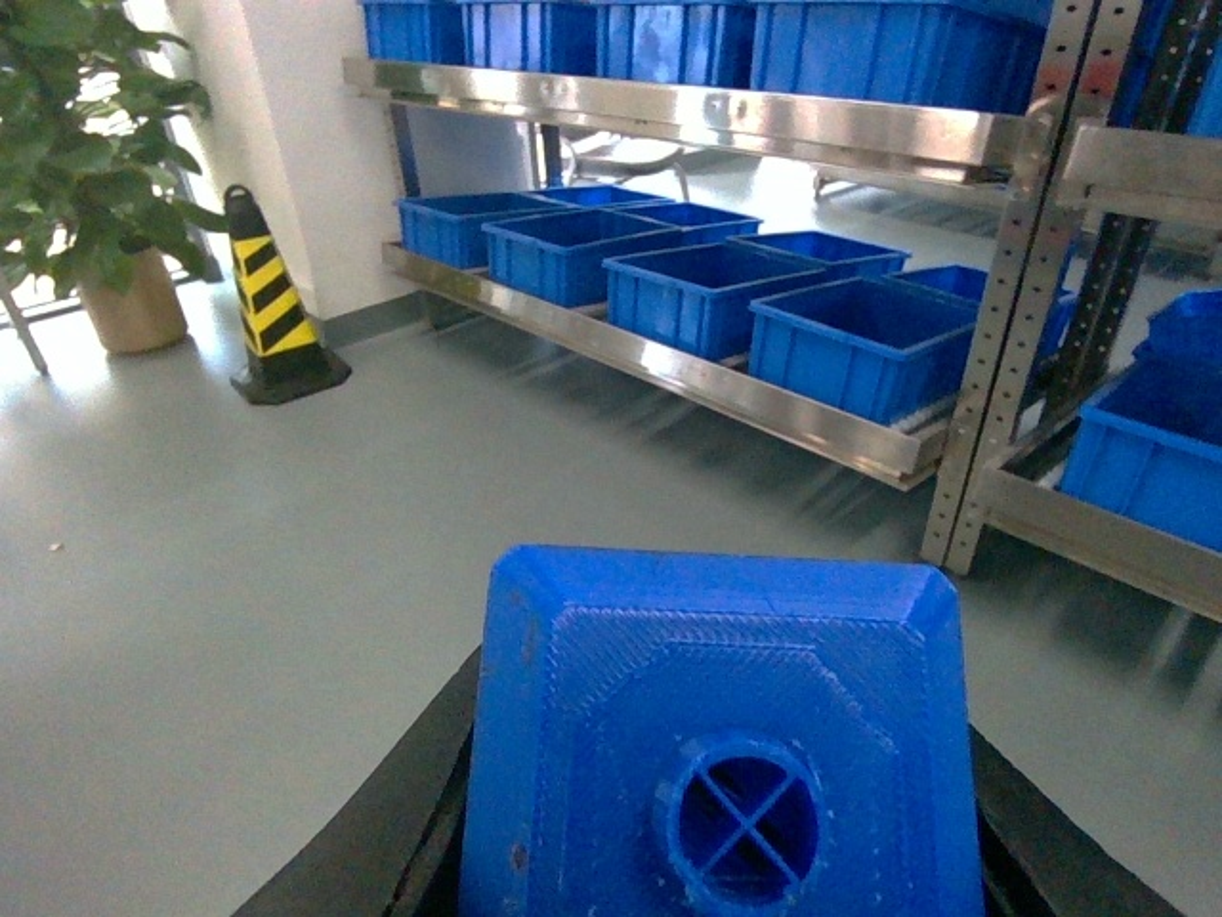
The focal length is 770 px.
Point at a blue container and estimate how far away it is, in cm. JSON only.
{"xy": [676, 698], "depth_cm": 6.5}
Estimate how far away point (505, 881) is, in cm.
6.4
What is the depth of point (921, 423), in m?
1.54
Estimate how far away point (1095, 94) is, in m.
1.12
